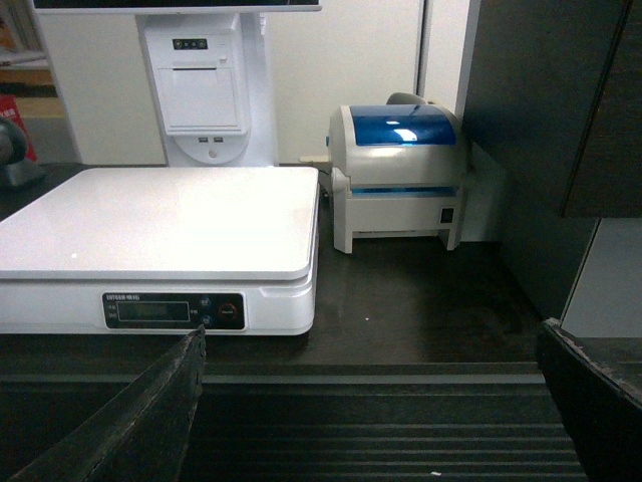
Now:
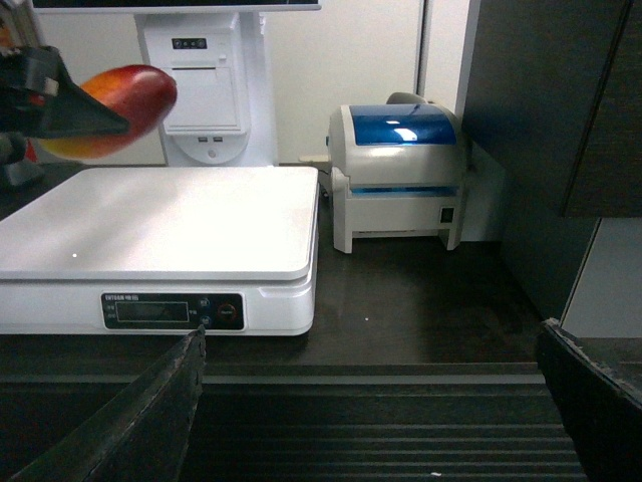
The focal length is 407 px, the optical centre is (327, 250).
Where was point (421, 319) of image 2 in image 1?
[421, 319]
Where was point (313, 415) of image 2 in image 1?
[313, 414]
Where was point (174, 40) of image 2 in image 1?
[174, 41]
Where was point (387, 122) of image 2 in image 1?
[387, 122]
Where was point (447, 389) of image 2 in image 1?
[447, 388]
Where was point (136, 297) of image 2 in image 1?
[138, 297]
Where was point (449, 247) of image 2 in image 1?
[449, 247]
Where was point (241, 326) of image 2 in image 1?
[241, 326]
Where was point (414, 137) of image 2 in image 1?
[414, 137]
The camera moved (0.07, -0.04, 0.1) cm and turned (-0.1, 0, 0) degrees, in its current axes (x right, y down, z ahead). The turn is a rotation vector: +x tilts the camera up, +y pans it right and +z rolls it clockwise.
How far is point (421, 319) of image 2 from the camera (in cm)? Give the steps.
Match in image 1: (421, 319)
Lens distortion: small
Without the rotation = (421, 319) rotated by (0.1, 0, 0) degrees = (421, 318)
Parallax in y = 318 - 319 = -1 px, too small to triangulate
Estimated depth ≈ 43.7 cm
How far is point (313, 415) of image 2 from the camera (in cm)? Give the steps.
Match in image 1: (313, 414)
Lens distortion: small
Without the rotation = (313, 414) rotated by (0.1, 0, 0) degrees = (313, 413)
Parallax in y = 413 - 415 = -2 px, too small to triangulate
Estimated depth ≈ 41.2 cm
